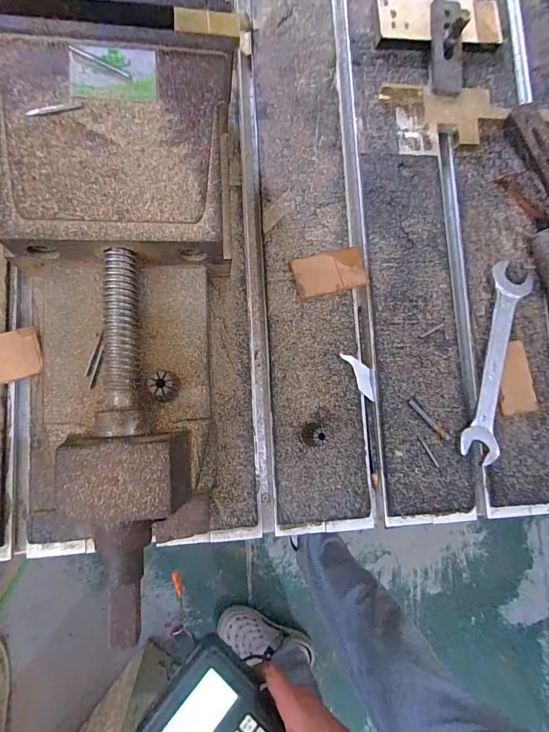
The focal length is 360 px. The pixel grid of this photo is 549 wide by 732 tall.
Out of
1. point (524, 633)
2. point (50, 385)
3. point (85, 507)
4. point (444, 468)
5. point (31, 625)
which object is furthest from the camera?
point (524, 633)

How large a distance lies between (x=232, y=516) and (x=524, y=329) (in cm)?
32.9

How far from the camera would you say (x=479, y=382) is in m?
0.351

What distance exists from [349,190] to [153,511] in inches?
13.35

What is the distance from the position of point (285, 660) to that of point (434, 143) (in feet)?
3.369

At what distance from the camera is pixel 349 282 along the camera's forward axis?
1.121 feet

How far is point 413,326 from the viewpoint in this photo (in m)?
0.349

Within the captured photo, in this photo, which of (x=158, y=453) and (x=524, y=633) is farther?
(x=524, y=633)

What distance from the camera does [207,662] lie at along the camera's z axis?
1.182ft

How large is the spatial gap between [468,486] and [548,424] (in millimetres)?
105

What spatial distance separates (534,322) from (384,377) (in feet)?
0.544

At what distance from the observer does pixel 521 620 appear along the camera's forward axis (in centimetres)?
111.6

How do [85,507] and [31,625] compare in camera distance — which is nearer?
[85,507]

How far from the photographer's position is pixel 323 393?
0.325 meters

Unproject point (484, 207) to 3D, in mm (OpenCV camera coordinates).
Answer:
(210, -159, 381)

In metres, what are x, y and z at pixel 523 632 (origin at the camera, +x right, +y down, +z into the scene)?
(0.745, 0.809, 1.113)

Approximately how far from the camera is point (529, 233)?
0.380 meters

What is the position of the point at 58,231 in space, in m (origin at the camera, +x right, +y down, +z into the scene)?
(-0.124, -0.077, 0.204)

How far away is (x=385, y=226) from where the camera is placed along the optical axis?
0.358 m

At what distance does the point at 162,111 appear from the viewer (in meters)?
0.223

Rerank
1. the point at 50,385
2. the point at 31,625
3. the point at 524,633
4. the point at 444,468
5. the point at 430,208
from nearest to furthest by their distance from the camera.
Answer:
the point at 50,385 → the point at 444,468 → the point at 430,208 → the point at 31,625 → the point at 524,633

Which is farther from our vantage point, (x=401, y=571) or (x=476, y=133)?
(x=401, y=571)

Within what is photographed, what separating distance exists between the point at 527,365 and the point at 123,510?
1.219ft
